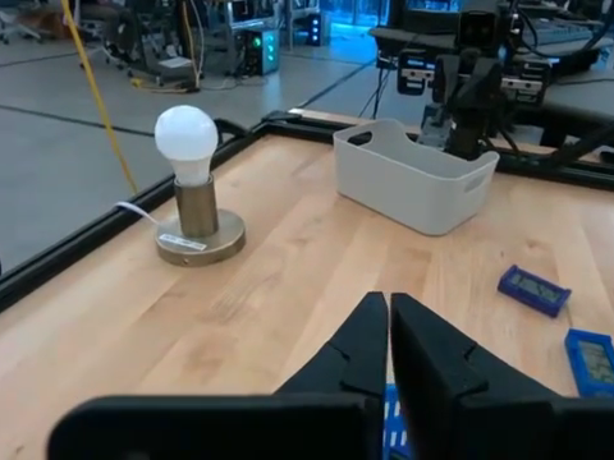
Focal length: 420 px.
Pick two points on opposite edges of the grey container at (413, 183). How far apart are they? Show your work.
Physical span ≈ 21.1 cm
Edges: (335, 153), (483, 201)
Span in pixels = √((483 - 335)² + (201 - 153)²) = 156 px
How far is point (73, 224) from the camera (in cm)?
204.4
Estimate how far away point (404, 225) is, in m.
0.536
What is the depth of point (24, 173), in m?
2.501
